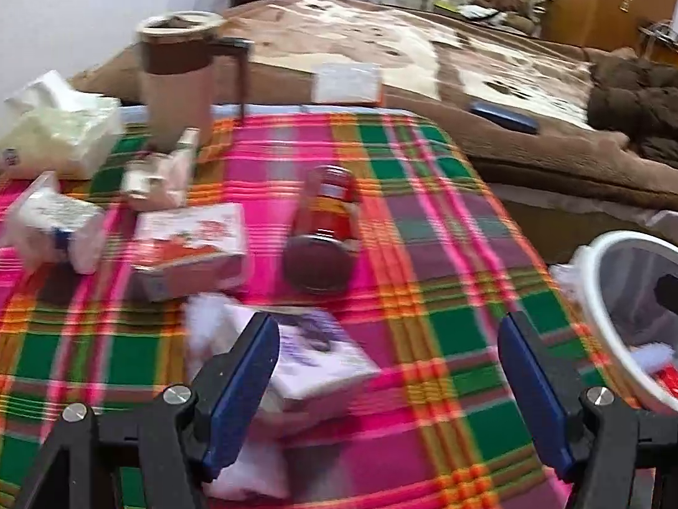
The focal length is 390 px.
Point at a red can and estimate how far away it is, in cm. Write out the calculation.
Location: (321, 248)
Endpoints: (293, 220), (358, 239)
Size in pixels = sqrt((358 - 293)**2 + (239 - 220)**2) = 68 px
True size ~ 4.2 cm
Depth = focal length * true size / size in pixels = 390 * 4.2 / 68 = 24.1 cm
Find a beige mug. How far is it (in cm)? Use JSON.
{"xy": [179, 46], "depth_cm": 27.7}
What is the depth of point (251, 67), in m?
0.695
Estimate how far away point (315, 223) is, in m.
0.230
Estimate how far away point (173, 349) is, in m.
0.193
